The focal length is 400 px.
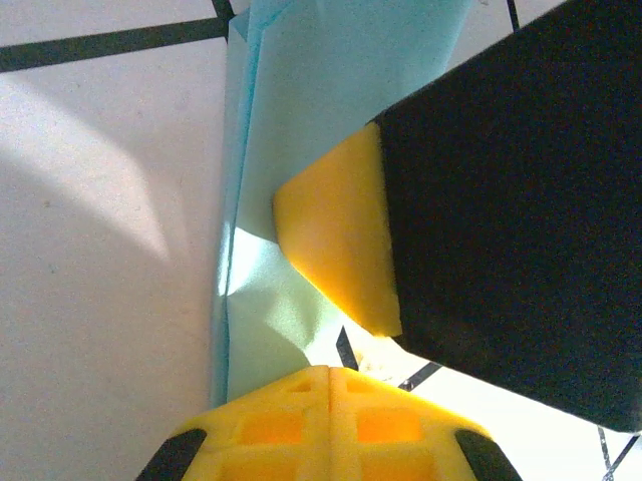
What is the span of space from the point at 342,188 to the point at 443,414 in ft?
0.141

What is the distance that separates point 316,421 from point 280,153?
0.056m

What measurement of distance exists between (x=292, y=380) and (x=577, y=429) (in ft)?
0.461

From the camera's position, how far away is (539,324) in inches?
1.96

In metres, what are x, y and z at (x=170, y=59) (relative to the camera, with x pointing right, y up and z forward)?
(-0.030, 0.036, 0.078)

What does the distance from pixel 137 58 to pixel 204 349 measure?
0.195 ft

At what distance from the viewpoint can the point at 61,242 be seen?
70 millimetres

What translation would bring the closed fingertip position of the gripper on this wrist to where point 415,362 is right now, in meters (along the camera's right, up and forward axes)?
(0.026, 0.000, 0.019)

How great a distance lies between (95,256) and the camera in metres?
0.073

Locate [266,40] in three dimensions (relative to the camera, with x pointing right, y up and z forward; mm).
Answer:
(-12, 45, 88)

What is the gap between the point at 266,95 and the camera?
0.088 m

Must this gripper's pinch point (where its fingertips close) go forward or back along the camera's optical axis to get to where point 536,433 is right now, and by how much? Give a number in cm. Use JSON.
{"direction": "forward", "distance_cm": 5.0}

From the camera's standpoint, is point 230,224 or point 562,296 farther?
point 230,224

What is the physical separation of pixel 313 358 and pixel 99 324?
0.048m

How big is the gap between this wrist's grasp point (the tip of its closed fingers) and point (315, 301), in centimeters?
2.0

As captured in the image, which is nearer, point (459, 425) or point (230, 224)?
point (459, 425)

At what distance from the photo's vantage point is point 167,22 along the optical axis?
0.078m

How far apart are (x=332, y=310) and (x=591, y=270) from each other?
0.062m

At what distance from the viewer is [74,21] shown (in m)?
0.070

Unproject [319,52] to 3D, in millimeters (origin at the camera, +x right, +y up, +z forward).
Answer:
(0, 45, 94)

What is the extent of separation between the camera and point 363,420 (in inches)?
2.79

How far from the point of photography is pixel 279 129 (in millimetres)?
90

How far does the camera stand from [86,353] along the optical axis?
73 mm

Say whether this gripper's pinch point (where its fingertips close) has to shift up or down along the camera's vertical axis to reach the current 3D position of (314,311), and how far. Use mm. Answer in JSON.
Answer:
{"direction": "up", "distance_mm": 18}

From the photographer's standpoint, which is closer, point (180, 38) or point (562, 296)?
point (562, 296)
